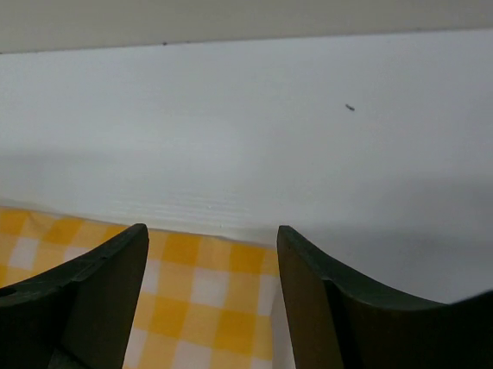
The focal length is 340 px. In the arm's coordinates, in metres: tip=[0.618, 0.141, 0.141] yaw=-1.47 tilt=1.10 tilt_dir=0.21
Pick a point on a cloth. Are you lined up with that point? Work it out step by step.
Cloth: pixel (200, 342)
Going straight down, the gripper lands at: (247, 246)
Error right in the image ≈ -0.032 m
Error up in the image ≈ -0.065 m
Image right, in the arm's axes = (cos(yaw), sin(yaw)) = (cos(-1.47), sin(-1.47)) = (0.101, -0.995)
Image up, in the arm's axes = (-sin(yaw), cos(yaw)) = (0.995, 0.101)
Move = error right × image right + error up × image up = -0.032 × (0.101, -0.995) + (-0.065) × (0.995, 0.101) = (-0.068, 0.025) m
New position = tip + move = (0.618, 0.141) + (-0.068, 0.025) = (0.550, 0.166) m
Length of the move = √((-0.068)² + 0.025²) = 0.072 m
Lined up (within 0.02 m)? 0.072 ≥ 0.02, so no
